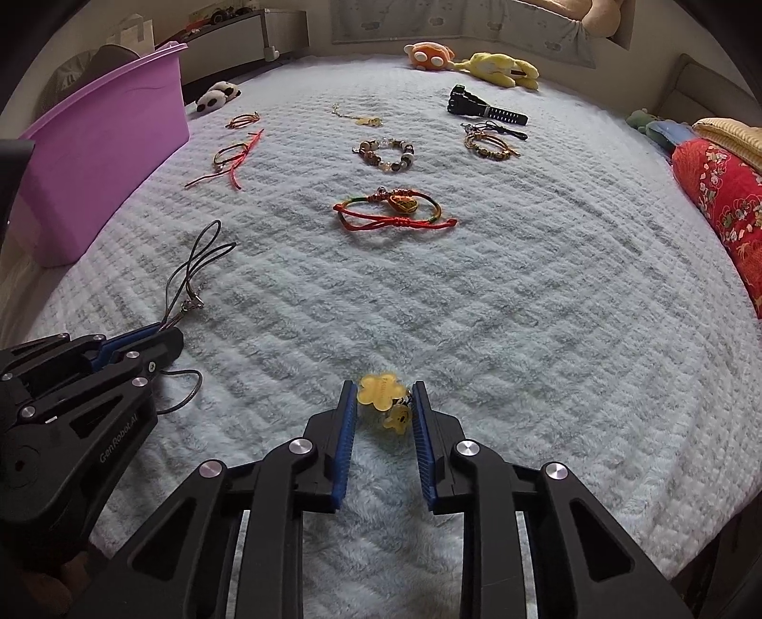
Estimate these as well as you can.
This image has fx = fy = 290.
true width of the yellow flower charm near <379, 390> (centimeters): 1.8
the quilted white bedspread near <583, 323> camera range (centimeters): 15.1
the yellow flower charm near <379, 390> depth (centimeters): 12.0
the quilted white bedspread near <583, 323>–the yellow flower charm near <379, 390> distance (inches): 5.2
